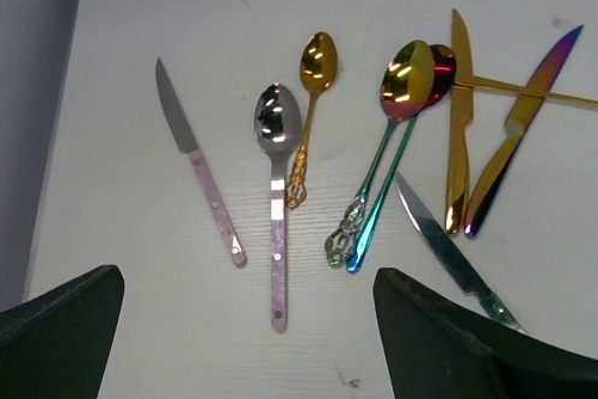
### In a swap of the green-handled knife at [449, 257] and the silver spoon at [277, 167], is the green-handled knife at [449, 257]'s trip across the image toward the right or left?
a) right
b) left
b

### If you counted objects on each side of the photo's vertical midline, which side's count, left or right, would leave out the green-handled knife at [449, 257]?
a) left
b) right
a

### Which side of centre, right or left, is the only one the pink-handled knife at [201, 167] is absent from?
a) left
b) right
b

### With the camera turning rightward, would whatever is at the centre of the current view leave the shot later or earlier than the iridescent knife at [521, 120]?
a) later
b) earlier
b

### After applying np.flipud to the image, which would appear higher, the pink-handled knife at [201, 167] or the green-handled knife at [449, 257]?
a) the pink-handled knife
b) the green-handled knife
b

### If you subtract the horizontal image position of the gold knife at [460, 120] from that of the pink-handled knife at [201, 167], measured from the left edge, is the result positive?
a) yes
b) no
b

